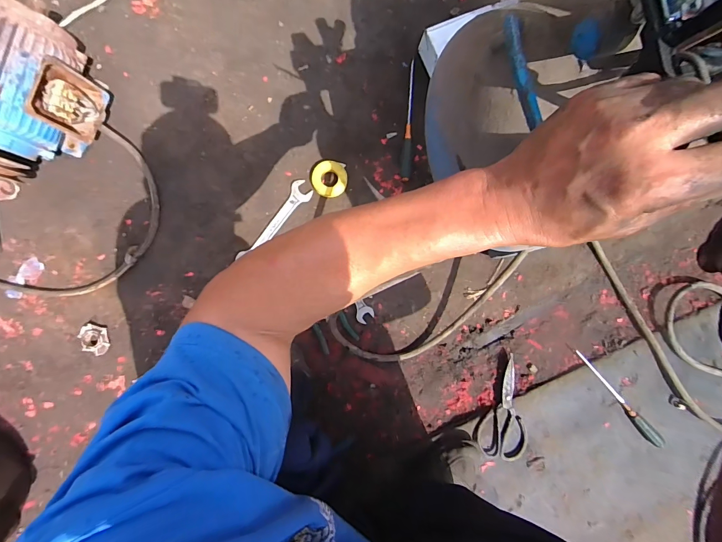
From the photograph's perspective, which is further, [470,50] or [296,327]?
[470,50]

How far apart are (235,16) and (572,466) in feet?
3.81

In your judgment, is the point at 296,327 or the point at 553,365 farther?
the point at 553,365

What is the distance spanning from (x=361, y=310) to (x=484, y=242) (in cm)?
49.2

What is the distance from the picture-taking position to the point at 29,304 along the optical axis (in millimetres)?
663

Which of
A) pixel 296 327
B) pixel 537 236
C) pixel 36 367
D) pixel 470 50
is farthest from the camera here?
pixel 36 367

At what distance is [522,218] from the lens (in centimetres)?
22.0

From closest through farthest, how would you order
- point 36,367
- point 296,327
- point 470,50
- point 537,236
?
point 537,236 < point 296,327 < point 470,50 < point 36,367

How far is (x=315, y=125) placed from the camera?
731mm

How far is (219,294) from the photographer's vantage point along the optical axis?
281 millimetres

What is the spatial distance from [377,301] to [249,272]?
1.500 feet

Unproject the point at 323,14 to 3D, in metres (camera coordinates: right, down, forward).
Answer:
(-0.079, -0.549, 0.731)

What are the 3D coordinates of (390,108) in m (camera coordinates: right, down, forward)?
(0.064, -0.352, 0.743)

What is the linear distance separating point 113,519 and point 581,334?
841mm

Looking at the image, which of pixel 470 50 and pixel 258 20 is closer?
pixel 470 50

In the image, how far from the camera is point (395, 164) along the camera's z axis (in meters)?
0.73

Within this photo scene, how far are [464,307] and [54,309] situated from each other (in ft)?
2.69

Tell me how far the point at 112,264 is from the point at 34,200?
7.83 inches

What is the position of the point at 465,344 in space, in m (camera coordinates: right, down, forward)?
(0.220, 0.156, 0.732)

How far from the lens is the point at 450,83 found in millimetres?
422

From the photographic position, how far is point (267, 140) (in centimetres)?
71.9

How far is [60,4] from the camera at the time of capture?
679 mm

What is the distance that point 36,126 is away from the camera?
0.58 meters
